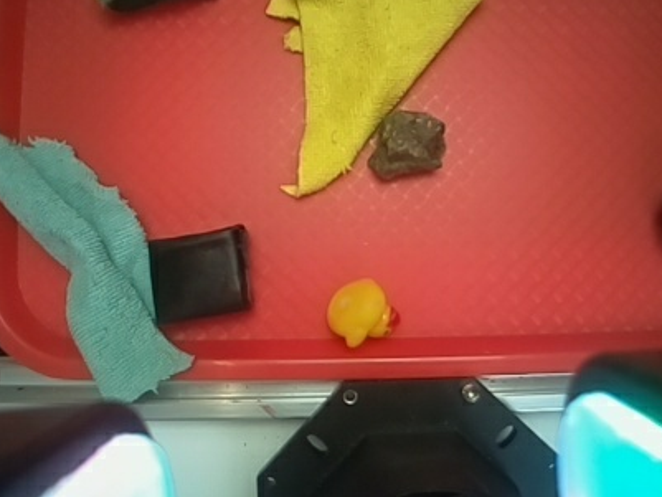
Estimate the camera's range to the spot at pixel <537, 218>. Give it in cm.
27.9 cm
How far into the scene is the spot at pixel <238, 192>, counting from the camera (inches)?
11.3 in
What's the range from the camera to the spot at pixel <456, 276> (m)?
0.280 m
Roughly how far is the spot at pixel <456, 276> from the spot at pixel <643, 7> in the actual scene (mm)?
183 mm
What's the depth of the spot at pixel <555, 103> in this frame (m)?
0.281 m
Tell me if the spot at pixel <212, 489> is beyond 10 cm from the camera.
yes
